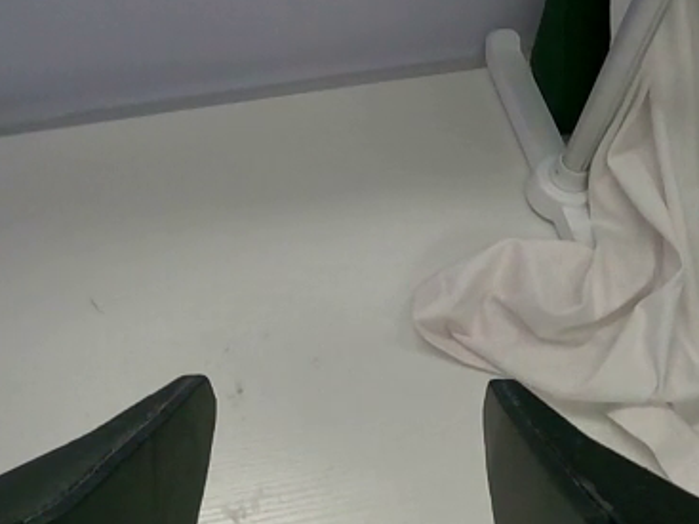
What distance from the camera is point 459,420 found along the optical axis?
1.711ft

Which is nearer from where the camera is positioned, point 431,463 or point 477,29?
point 431,463

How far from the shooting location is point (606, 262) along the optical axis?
0.567 metres

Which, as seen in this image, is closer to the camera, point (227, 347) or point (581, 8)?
point (227, 347)

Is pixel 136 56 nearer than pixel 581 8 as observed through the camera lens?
No

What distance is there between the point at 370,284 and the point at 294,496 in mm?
176

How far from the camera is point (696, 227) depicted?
1.843ft

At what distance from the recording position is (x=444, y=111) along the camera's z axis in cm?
69.3

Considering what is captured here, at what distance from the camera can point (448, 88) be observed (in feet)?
2.334

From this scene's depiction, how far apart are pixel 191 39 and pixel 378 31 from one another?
6.67 inches

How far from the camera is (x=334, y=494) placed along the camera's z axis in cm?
49.0

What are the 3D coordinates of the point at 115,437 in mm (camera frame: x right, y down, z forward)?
(-34, 26, 109)

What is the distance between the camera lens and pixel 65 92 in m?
0.676

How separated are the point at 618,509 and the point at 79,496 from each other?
62mm

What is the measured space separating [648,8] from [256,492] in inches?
15.83

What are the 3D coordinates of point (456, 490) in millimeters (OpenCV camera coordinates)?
(72, 155, 493)

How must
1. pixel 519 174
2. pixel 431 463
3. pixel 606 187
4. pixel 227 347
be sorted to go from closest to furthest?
pixel 431 463, pixel 227 347, pixel 606 187, pixel 519 174

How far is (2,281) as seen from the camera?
22.82 inches

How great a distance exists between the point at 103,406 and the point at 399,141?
13.22 inches

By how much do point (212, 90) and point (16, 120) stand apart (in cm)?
17.6

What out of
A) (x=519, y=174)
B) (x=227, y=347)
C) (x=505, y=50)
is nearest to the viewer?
(x=227, y=347)

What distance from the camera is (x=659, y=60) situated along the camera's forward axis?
0.520m

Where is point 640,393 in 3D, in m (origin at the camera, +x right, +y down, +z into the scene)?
(0.201, 0.090, 0.501)
